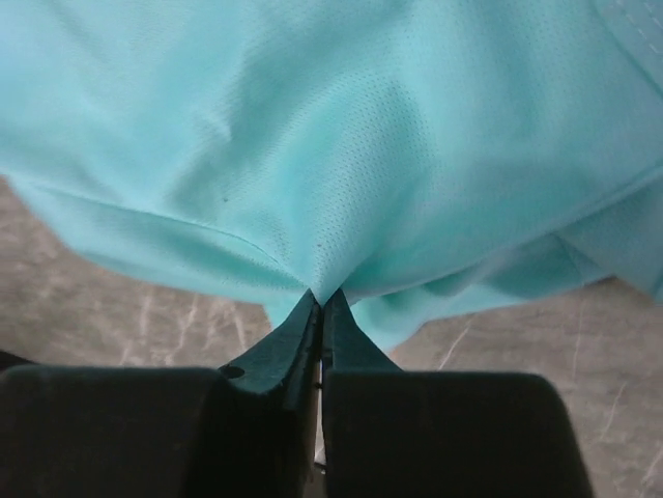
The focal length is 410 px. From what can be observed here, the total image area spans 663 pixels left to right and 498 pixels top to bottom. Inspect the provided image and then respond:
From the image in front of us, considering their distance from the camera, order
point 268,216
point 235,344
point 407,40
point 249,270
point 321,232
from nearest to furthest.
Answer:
1. point 407,40
2. point 321,232
3. point 268,216
4. point 249,270
5. point 235,344

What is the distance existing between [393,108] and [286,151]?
0.04 metres

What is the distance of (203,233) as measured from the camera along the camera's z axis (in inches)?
7.08

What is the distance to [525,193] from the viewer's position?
0.13 metres

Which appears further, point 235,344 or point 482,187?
point 235,344

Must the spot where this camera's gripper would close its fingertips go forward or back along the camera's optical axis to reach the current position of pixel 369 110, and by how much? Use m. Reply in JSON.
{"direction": "back", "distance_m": 0.026}

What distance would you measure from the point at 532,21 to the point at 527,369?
0.14 meters

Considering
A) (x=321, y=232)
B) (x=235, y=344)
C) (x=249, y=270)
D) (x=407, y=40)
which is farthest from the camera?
(x=235, y=344)

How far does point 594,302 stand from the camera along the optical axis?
0.15 metres

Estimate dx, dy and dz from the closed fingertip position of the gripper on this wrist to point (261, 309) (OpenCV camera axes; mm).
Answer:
(-36, 14, 63)

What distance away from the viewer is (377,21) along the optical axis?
0.371 feet

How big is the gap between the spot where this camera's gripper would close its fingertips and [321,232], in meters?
0.03

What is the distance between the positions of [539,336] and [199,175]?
5.96 inches

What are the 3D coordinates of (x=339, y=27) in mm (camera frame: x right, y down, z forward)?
(0, -63, 116)

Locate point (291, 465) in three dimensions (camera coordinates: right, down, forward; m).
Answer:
(-0.008, 0.036, 0.067)

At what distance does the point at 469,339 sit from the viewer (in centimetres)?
17.7

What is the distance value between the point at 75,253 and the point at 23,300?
0.10m

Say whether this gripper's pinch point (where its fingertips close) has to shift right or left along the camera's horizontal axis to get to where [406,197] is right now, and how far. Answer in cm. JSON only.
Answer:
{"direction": "right", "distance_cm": 2.7}

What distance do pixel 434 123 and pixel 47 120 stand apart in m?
0.17

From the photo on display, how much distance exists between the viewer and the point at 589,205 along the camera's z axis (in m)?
0.12

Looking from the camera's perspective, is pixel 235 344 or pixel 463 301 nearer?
pixel 463 301

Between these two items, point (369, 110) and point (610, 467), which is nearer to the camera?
point (369, 110)

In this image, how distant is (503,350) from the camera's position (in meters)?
0.17

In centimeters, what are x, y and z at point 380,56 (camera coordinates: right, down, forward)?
(1.2, -5.6, 11.8)

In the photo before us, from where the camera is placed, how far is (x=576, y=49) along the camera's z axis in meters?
0.11

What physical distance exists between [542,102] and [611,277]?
0.07 meters

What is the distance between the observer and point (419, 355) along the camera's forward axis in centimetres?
19.3
